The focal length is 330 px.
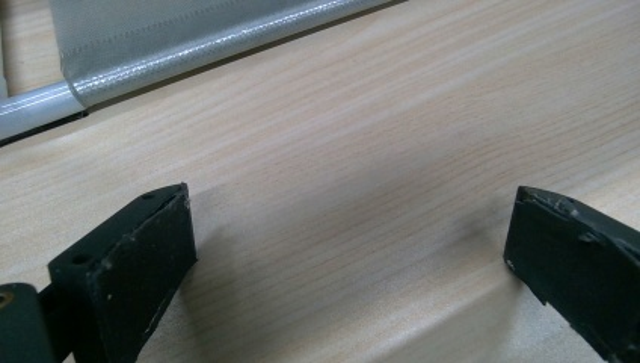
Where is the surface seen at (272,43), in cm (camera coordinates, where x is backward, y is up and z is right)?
(-13.9, 5.9, -2.0)

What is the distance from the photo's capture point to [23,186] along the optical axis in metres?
0.111

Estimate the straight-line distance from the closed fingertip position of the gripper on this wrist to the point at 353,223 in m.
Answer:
0.010

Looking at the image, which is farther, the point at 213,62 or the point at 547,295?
the point at 213,62

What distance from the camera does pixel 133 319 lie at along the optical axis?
0.214 feet

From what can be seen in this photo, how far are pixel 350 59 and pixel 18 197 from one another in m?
0.130

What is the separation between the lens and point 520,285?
0.319 feet

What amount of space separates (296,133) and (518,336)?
0.093 meters

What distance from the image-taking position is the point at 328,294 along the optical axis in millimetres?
96

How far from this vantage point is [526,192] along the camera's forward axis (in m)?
0.075

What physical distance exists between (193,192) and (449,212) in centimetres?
8.5

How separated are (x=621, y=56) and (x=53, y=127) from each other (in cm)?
22.5

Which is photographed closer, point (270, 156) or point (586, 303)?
point (586, 303)

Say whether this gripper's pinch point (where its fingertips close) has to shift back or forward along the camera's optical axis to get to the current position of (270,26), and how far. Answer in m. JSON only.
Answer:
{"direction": "forward", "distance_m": 0.019}

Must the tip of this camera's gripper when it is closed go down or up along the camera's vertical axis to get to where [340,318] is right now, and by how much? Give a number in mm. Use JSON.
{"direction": "down", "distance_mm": 31}

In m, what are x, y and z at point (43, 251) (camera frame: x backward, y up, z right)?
(-0.102, -0.022, -0.087)

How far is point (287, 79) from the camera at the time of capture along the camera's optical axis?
0.131m

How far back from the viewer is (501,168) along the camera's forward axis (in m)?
0.114

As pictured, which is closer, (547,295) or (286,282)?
(547,295)

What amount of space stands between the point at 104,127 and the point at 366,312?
4.46 inches

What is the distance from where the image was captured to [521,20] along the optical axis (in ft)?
0.470

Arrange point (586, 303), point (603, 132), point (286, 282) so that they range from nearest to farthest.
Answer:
point (586, 303) < point (286, 282) < point (603, 132)

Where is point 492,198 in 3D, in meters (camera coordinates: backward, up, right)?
(-0.109, -0.006, 0.058)

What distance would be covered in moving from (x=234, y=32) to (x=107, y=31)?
5.4 centimetres

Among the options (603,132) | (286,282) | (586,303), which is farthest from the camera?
(603,132)

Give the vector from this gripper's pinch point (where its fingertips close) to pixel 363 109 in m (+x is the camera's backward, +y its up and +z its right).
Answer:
(-0.011, 0.035, 0.007)

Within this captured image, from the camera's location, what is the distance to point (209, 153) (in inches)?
4.60
